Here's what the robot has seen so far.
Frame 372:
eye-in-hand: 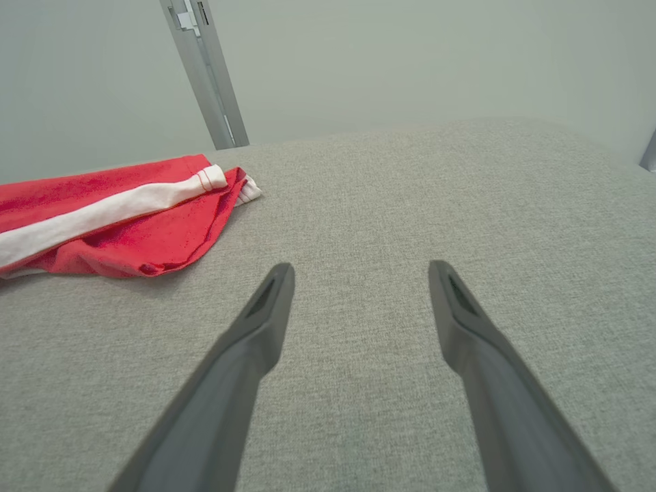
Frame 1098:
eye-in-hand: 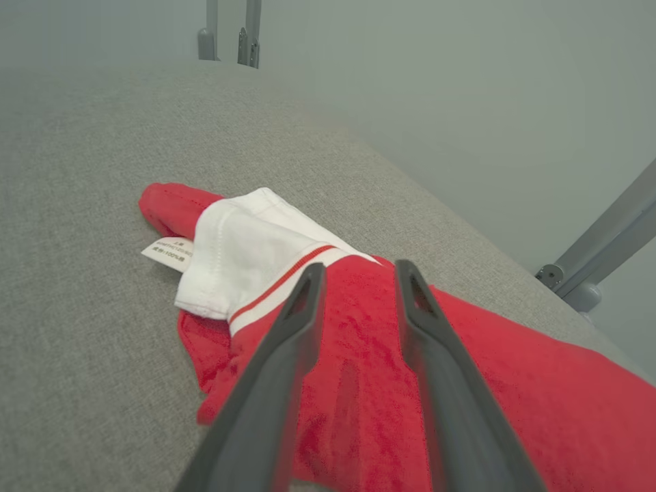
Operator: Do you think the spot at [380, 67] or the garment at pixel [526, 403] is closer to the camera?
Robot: garment at pixel [526, 403]
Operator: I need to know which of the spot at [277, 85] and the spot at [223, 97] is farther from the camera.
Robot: spot at [277, 85]
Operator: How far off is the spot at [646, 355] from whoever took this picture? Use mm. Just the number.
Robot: 486
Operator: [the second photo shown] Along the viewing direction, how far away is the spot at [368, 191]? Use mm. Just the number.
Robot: 319
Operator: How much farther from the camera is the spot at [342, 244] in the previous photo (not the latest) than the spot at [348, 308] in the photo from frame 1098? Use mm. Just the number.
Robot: 81
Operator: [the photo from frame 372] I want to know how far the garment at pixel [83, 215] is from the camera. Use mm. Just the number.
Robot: 243
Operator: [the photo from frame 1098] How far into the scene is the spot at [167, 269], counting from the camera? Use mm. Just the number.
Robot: 208
